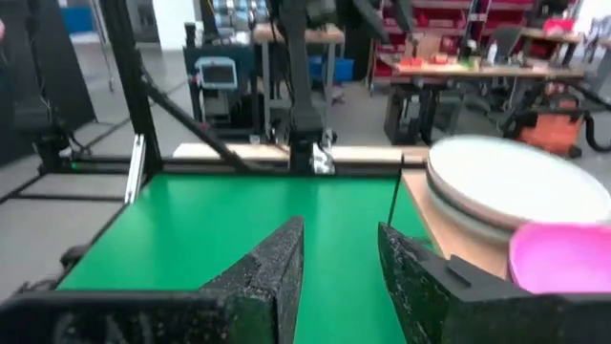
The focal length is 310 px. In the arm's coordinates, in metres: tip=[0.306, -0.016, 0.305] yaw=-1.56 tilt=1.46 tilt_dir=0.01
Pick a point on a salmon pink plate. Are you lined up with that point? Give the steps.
Salmon pink plate: pixel (558, 252)
Going straight down, the gripper lands: below the image
Gap right in the image ≈ 0.216 m
Gap up in the image ≈ 0.122 m
Image right, in the arm's axes = (cos(yaw), sin(yaw)) = (cos(-1.56), sin(-1.56)) = (0.011, -1.000)
Image up, in the arm's axes = (-sin(yaw), cos(yaw)) = (1.000, 0.011)
Move = gap right × image right + gap up × image up = 0.216 × (0.011, -1.000) + 0.122 × (1.000, 0.011) = (0.124, -0.215) m
Target = tip + move = (0.306, -0.016) + (0.124, -0.215) = (0.430, -0.231) m
Length of the move = √(0.124² + (-0.215)²) = 0.248 m
Lined up (within 0.02 m)? 0.248 ≥ 0.02, so no
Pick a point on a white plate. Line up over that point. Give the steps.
White plate: pixel (512, 184)
Going straight down, the gripper lands: below the image
Gap right in the image ≈ 0.224 m
Gap up in the image ≈ 0.216 m
Image right, in the arm's axes = (cos(yaw), sin(yaw)) = (cos(-1.56), sin(-1.56)) = (0.011, -1.000)
Image up, in the arm's axes = (-sin(yaw), cos(yaw)) = (1.000, 0.011)
Move = gap right × image right + gap up × image up = 0.224 × (0.011, -1.000) + 0.216 × (1.000, 0.011) = (0.218, -0.222) m
Target = tip + move = (0.306, -0.016) + (0.218, -0.222) = (0.524, -0.238) m
Length of the move = √(0.218² + (-0.222)²) = 0.311 m
Lined up before the move (within 0.02 m)? 0.311 ≥ 0.02, so no
